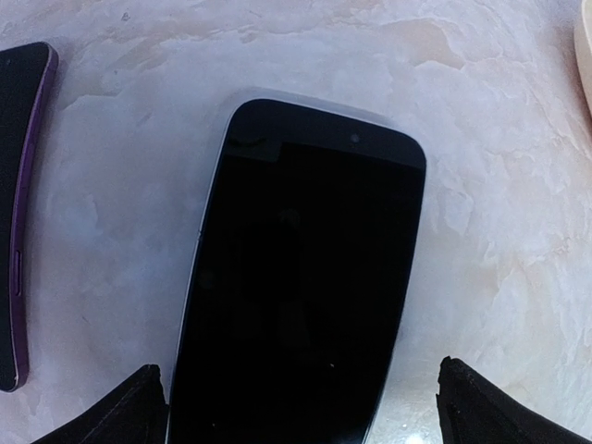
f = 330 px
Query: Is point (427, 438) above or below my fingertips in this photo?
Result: Point (427, 438) appears below the fingertips in the photo.
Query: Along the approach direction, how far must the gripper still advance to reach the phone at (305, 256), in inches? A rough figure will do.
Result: Something like 1 inch.
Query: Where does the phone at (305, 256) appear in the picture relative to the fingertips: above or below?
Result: In the picture, the phone at (305, 256) is above the fingertips.
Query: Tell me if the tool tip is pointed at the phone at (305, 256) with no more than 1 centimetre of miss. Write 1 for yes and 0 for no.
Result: 0
